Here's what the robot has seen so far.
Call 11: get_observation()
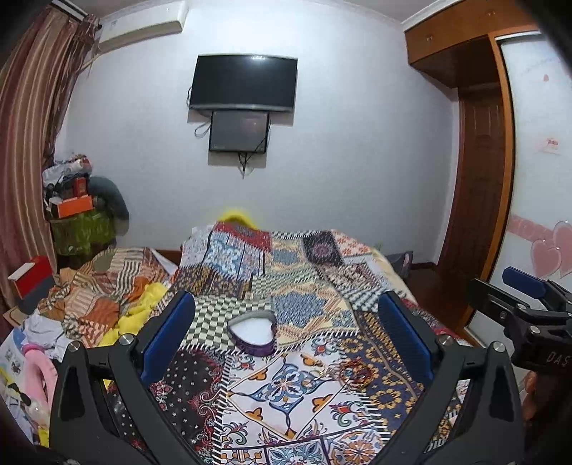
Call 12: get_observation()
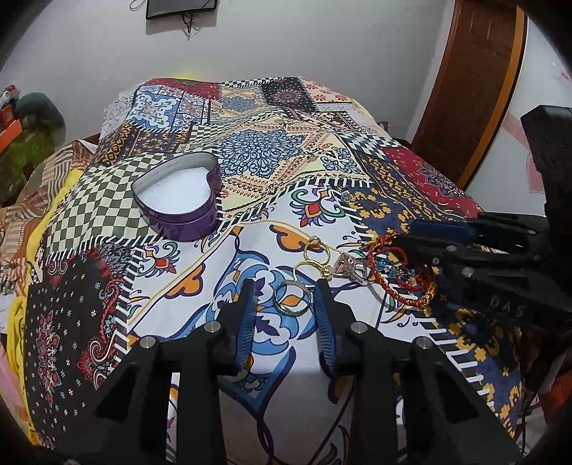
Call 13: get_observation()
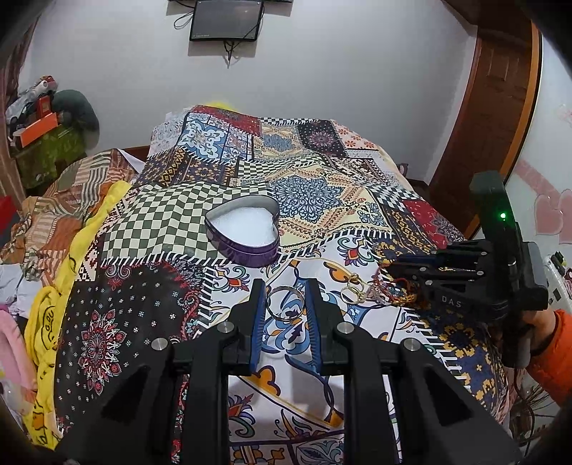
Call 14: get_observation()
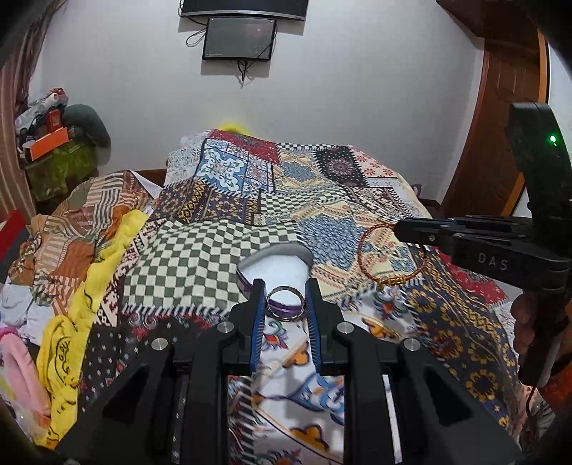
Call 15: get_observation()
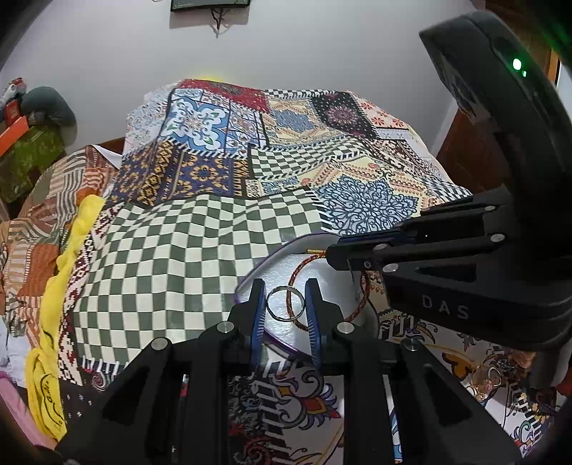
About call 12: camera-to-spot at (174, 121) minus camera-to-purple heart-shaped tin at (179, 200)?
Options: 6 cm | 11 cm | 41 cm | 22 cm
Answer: 22 cm
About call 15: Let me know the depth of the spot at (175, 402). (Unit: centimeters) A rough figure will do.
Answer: 5 cm
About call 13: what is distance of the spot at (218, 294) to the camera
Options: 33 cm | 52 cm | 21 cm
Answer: 21 cm
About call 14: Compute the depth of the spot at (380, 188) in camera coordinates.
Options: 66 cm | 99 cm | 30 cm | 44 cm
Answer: 66 cm
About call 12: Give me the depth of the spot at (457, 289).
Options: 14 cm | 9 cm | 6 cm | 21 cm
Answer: 9 cm
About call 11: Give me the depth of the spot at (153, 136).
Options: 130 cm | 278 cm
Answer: 130 cm
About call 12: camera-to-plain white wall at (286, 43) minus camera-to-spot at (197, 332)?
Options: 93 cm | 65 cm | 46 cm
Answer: 93 cm
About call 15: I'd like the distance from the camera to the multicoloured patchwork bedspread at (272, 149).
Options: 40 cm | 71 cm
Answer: 40 cm
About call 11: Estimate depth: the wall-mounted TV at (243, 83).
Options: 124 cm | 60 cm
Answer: 124 cm
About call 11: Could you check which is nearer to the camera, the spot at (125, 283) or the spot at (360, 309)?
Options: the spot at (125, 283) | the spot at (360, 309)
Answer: the spot at (360, 309)
